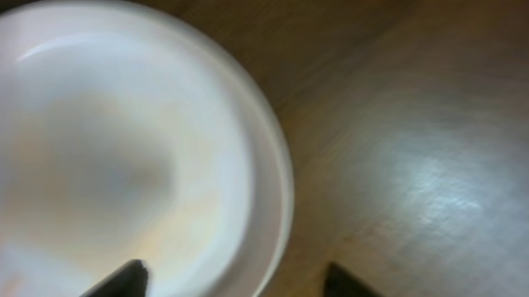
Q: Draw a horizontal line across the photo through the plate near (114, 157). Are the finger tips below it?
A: Yes.
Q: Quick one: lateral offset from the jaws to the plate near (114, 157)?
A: Approximately 0.064 metres left.
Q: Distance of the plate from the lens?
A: Around 0.164 metres.
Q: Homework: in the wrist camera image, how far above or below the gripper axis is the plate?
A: 0.007 metres up.
